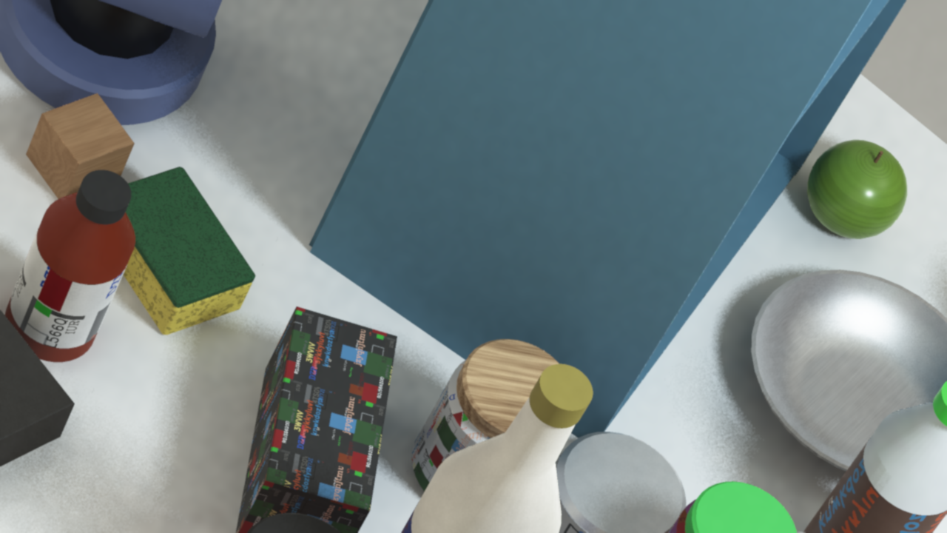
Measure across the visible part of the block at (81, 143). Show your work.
Real size ≈ 6.2 cm
Endpoints: (32, 162), (123, 128)
Apparent size = √((123 - 32)² + (162 - 128)²) = 97 px
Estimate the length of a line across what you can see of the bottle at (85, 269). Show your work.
Real size ≈ 5.5 cm
Endpoints: (31, 246), (118, 283)
Apparent size = √((118 - 31)² + (283 - 246)²) = 95 px
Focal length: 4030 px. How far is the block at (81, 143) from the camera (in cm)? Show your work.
Distance = focal length · real size / apparent size = 4030 · 6.2 / 97 = 257.6 cm
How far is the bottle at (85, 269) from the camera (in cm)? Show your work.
Distance = focal length · real size / apparent size = 4030 · 5.5 / 95 = 233.3 cm
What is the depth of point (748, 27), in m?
2.241
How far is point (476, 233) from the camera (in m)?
2.451
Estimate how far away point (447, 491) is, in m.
2.208
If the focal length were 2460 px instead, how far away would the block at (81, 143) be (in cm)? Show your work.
Distance = focal length · real size / apparent size = 2460 · 6.2 / 97 = 157.2 cm
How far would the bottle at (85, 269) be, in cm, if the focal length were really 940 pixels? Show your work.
Distance = focal length · real size / apparent size = 940 · 5.5 / 95 = 54.4 cm
